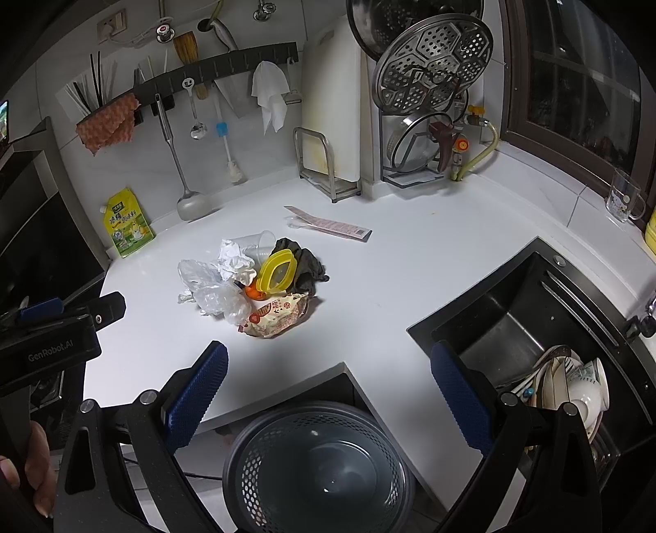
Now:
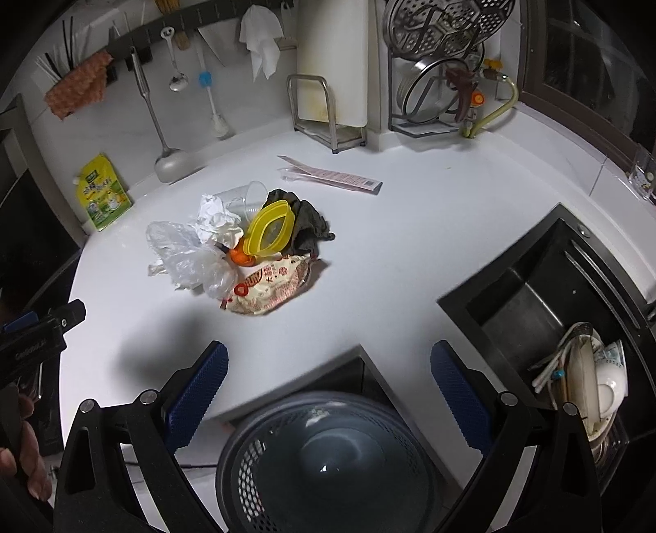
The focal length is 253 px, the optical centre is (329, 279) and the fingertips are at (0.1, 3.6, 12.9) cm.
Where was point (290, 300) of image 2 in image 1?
[291, 327]
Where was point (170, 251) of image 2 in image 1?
[198, 285]
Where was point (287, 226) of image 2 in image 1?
[291, 270]
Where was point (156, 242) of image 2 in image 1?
[186, 276]
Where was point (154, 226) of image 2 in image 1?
[184, 263]
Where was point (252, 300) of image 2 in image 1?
[262, 326]
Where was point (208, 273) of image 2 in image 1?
[229, 304]
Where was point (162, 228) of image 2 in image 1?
[190, 266]
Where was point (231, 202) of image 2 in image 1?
[246, 248]
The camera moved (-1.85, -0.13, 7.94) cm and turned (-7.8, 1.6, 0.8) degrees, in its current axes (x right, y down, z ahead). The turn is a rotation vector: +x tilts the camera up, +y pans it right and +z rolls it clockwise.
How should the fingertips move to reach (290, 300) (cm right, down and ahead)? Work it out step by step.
Same point in image 1: (291, 327)
Lens distortion: small
With the camera's turn undone = (291, 327) rotated by (7.8, -1.6, -0.8) degrees = (285, 293)
Disparity in y = 293 - 300 = -7 px, too small to triangulate
Depth by eye: about 27.1 cm
Right of the camera = (x - centre x) * depth / focal length = (290 - 329) * 27.1 / 253 = -4.2 cm
Down from the camera = (y - centre y) * depth / focal length = (300 - 279) * 27.1 / 253 = 2.2 cm
Offset = (right, down, depth) - fingertips = (-4.2, 2.2, 27.1) - (0.1, 3.6, 12.9) = (-4.3, -1.4, 14.2) cm
Between the fingers? no
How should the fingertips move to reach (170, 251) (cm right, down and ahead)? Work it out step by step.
Same point in image 1: (198, 285)
Lens distortion: too large to triangulate
Depth by eye: about 25.4 cm
Right of the camera: about -18.7 cm
Down from the camera: about -3.3 cm
Offset = (right, down, depth) - fingertips = (-18.7, -3.3, 25.4) - (0.1, 3.6, 12.9) = (-18.8, -6.9, 12.5) cm
Between the fingers? no
